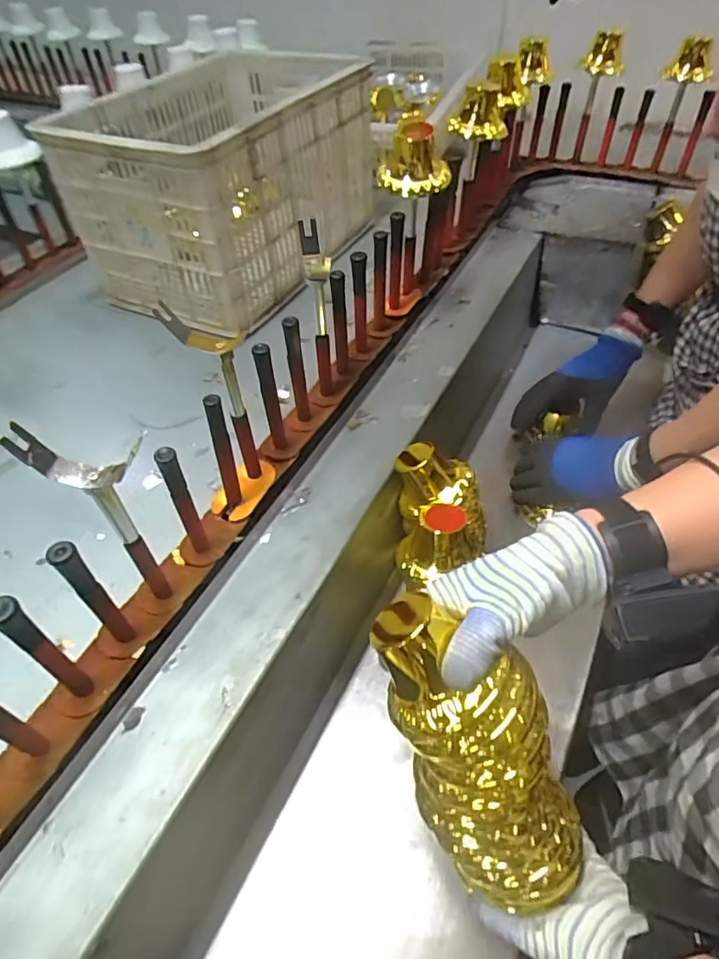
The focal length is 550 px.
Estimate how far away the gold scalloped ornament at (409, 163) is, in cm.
66.5
